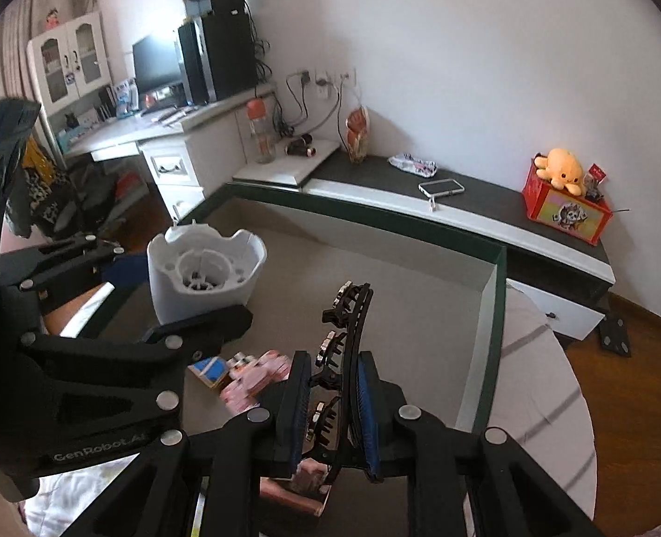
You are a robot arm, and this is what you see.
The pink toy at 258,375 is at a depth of 163 mm.
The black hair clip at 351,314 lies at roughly 125 mm from the camera.
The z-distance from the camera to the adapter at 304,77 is 989 mm.
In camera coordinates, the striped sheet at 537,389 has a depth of 161 mm.
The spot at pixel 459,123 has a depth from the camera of 891 mm.
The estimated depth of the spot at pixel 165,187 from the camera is 972 mm.
